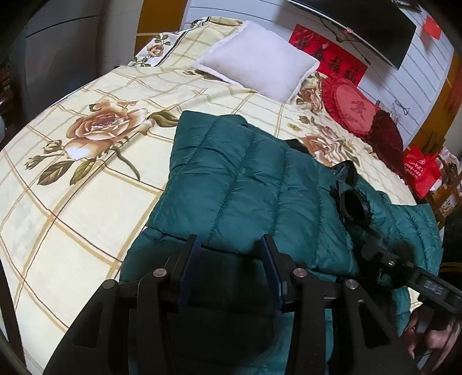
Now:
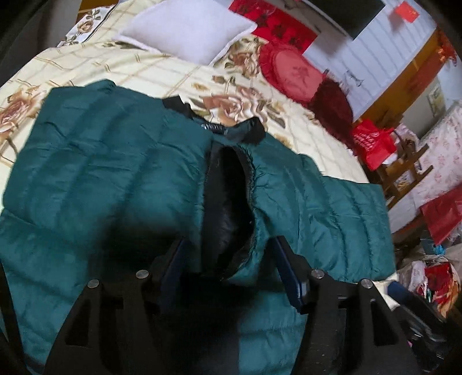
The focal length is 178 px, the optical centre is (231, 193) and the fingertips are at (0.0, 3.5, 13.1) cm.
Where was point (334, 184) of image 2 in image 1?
[398, 209]
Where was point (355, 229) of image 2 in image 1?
[414, 241]
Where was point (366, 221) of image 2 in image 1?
[421, 234]
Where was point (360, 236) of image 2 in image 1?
[418, 246]
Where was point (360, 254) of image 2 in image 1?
[420, 259]
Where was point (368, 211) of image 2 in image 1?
[422, 226]
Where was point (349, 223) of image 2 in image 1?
[411, 237]
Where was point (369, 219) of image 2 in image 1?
[423, 232]
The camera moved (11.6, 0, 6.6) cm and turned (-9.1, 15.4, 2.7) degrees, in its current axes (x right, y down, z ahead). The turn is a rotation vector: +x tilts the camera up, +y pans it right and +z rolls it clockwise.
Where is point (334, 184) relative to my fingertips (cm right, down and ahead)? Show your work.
In image 1: (398, 209)
Lens distortion: too large to triangulate
Depth: about 23.9 cm
Right of the camera: about 15.8 cm
Down from the camera: about -1.4 cm
Offset = (right, down, depth) - fingertips = (15.8, -1.4, 23.9) - (0.0, 3.5, 13.1) = (15.8, -4.9, 10.8) cm
Between the fingers? no
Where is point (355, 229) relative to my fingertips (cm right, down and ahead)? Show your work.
In image 1: (414, 241)
Lens distortion: too large to triangulate
Depth: about 18.8 cm
Right of the camera: about 16.3 cm
Down from the camera: about 4.8 cm
Offset = (right, down, depth) - fingertips = (16.3, 4.8, 18.8) - (0.0, 3.5, 13.1) = (16.3, 1.3, 5.7) cm
Between the fingers? no
